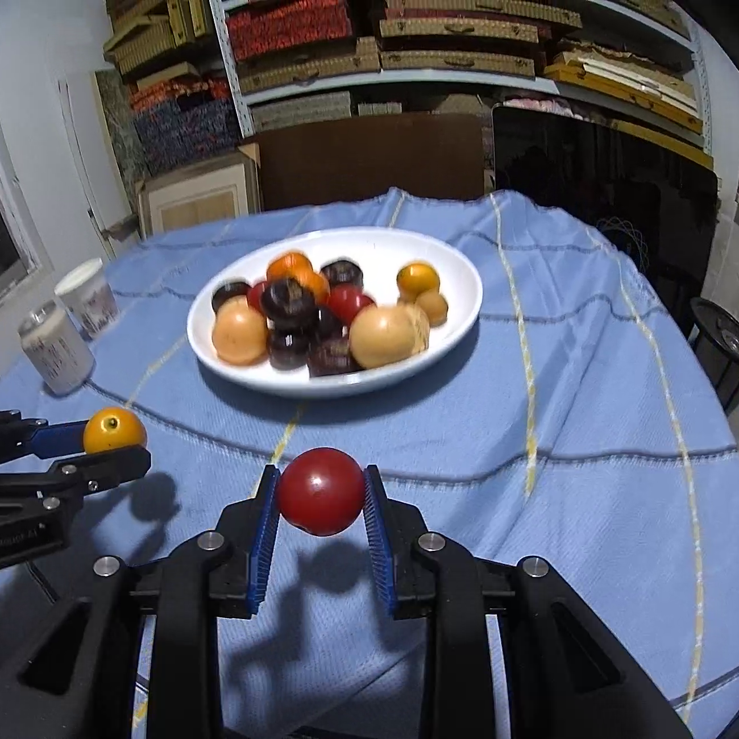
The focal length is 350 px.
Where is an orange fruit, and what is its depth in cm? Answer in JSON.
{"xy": [113, 427], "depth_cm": 15.4}
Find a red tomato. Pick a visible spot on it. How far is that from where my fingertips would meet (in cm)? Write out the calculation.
Where the fingertips would meet: at (325, 484), depth ≈ 12.9 cm
Red tomato: at (321, 486), depth ≈ 10.6 cm
Forward = object depth − fingertip depth = 10.6 − 12.9 = -2.3 cm
Right of the fingertips ≈ -0.1 cm
Down from the fingertips ≈ -0.6 cm
Distance = √(forward² + right² + down²) = √((-2.3)² + (-0.1)² + (-0.6)²) = 2.4 cm
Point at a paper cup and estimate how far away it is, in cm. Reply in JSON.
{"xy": [84, 291], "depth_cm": 33.7}
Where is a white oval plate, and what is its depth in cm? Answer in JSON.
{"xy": [381, 252], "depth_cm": 36.5}
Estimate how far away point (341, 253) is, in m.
0.380
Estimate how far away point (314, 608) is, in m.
0.149
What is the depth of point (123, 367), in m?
0.322
